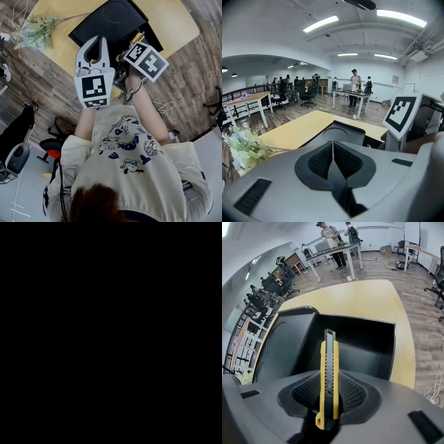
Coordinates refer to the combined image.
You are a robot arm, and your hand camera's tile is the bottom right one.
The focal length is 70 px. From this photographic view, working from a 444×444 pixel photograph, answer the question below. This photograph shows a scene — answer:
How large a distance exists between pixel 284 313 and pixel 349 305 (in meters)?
0.167

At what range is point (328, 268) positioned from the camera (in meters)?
2.353

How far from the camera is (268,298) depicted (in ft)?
6.401

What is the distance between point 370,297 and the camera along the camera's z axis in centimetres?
18.3

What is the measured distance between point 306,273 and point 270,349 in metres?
4.498

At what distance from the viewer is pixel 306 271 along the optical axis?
11.249 feet

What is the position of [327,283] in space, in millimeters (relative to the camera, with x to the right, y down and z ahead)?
(-120, -1306, 1707)

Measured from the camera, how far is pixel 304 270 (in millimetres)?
3797

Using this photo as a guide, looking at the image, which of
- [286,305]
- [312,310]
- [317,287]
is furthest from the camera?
[317,287]

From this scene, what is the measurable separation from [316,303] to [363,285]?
17.5 centimetres

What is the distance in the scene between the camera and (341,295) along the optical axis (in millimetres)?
223

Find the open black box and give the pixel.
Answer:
(366, 340)

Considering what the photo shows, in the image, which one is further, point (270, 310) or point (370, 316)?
point (270, 310)

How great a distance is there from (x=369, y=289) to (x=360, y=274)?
1912 mm

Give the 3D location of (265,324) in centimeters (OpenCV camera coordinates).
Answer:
(-243.5, -32.7, 201.6)

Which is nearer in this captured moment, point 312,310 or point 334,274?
point 312,310

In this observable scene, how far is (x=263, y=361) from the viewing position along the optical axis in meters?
0.118

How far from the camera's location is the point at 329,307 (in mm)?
215
